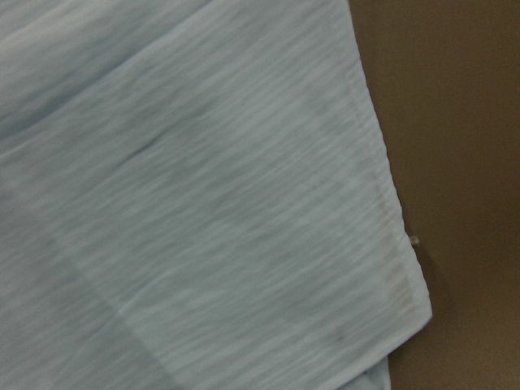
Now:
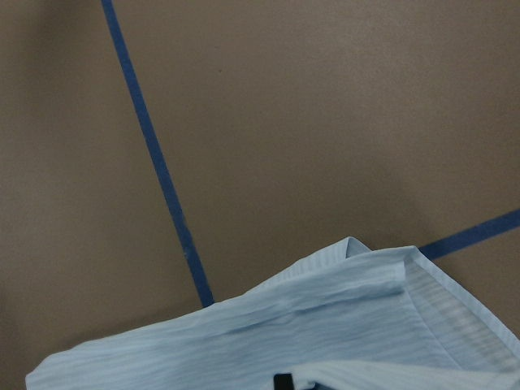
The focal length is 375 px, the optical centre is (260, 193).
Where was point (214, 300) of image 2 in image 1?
out of view
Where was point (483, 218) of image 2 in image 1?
out of view
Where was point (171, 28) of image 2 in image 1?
out of view
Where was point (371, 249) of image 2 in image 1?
out of view
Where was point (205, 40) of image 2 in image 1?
out of view
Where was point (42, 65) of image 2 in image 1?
out of view
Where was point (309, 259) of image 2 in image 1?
out of view
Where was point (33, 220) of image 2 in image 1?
out of view
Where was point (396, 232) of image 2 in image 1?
out of view
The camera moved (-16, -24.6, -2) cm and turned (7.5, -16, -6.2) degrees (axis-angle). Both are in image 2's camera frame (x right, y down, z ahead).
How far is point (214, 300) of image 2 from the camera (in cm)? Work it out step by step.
Same point in image 1: out of view, so can't triangulate
Depth by eye ≈ 26.5 cm
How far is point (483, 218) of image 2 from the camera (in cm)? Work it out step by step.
Same point in image 1: out of view, so can't triangulate
Depth by eye ≈ 22.7 cm
